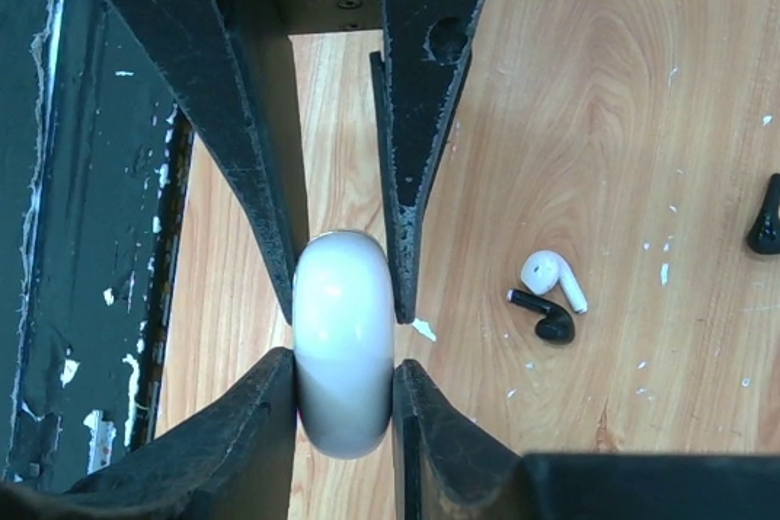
the white earbud at (544, 273) forward separation from fingertips along the gripper's pointing direction: 85mm.
lateral move to align with the white earbud at (544, 273): Right: 76mm.
